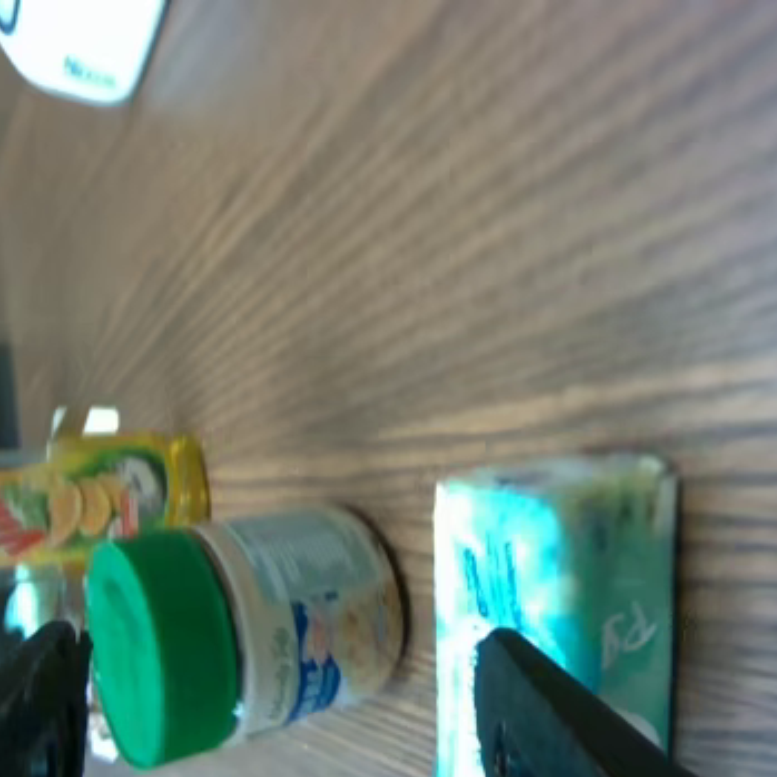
Query: Is the teal packet left or right of the robot hand?
Result: right
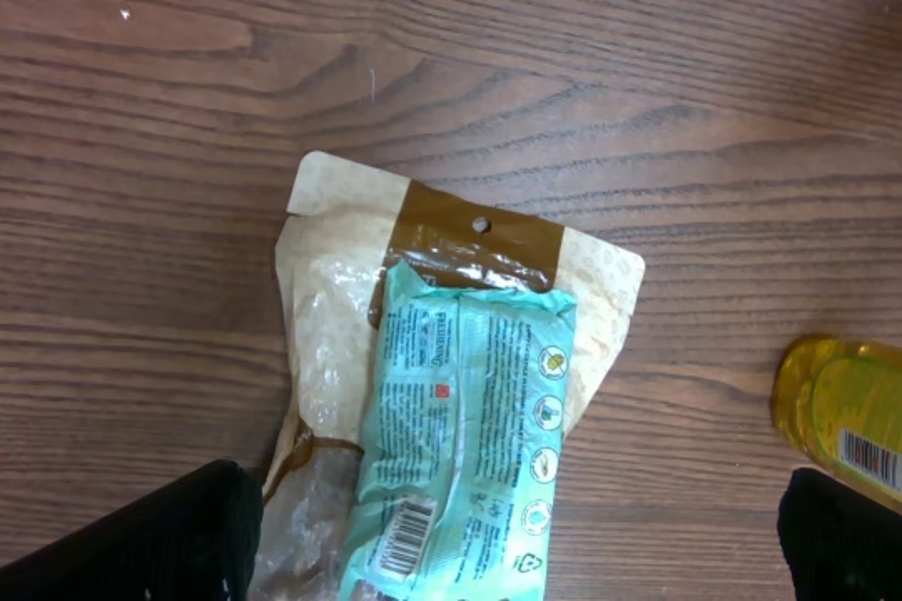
Query: Is the teal packet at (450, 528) left or right of the robot hand?
Result: left
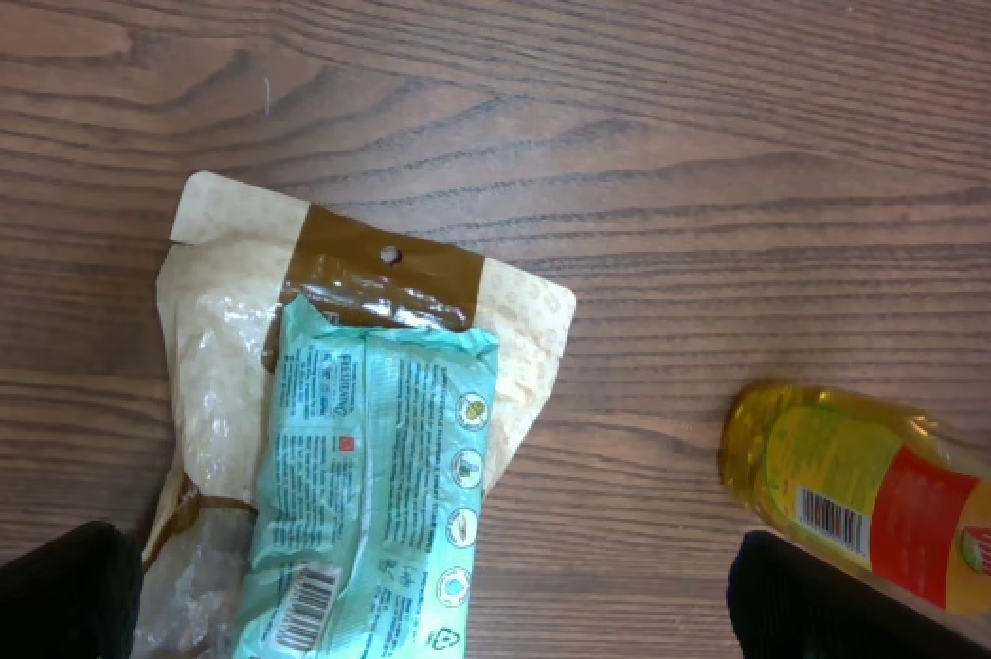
Query: Is the yellow bottle left or right of the robot hand?
Result: right
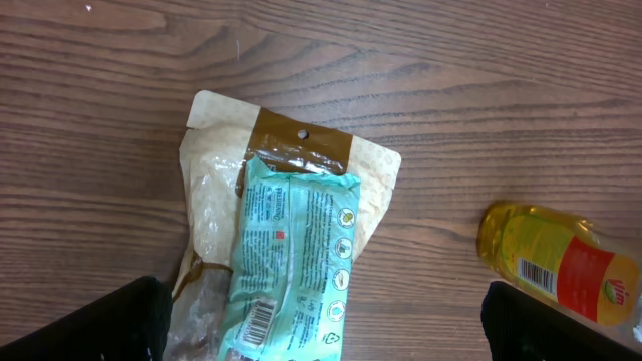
Query: Is the teal packet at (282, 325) left or right of the robot hand?
Result: left
